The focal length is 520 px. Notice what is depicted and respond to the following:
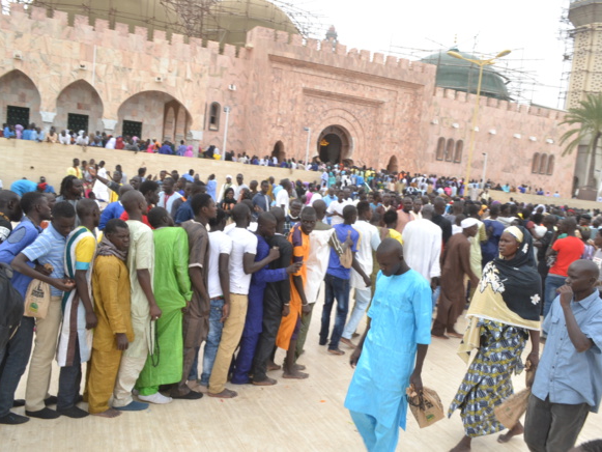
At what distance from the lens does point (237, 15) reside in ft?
99.4

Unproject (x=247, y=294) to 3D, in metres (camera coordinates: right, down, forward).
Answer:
(-0.47, 0.60, 4.54)

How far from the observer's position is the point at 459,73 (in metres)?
41.3

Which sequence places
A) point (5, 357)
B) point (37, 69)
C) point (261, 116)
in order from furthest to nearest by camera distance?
point (261, 116), point (37, 69), point (5, 357)

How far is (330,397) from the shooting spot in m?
4.71

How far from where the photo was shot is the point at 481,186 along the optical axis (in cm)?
2957

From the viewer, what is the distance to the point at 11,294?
10.3 ft

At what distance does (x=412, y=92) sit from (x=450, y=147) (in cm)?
448

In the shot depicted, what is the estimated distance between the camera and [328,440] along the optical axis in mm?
3940

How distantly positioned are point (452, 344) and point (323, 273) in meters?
2.25

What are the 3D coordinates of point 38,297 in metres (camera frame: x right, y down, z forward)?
(-1.82, 0.49, 3.65)

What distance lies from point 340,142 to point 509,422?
27.2 meters

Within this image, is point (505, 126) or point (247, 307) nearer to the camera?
point (247, 307)

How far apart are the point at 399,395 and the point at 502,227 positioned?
505cm

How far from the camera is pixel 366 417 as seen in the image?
10.9ft

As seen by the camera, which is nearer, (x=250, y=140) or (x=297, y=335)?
(x=297, y=335)

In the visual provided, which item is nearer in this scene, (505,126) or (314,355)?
(314,355)

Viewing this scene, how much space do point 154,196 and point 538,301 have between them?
14.4ft

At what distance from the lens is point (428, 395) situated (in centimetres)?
317

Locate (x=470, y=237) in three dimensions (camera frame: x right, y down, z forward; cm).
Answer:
(231, 16, 702)

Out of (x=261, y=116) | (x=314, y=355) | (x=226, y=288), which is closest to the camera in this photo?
(x=226, y=288)

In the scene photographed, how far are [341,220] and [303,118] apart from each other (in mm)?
20013

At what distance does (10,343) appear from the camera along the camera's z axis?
3.62 m
